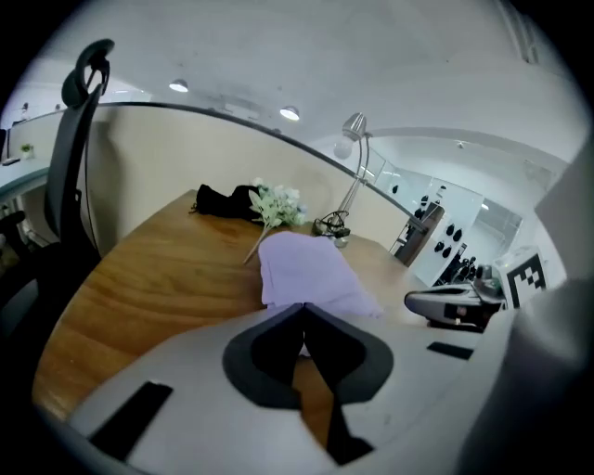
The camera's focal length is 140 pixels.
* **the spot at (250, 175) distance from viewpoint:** 45 centimetres
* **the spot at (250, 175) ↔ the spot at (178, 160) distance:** 26 centimetres
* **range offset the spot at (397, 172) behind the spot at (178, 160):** 307 centimetres
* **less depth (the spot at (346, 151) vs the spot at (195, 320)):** The spot at (195, 320)
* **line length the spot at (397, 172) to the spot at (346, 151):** 445 centimetres
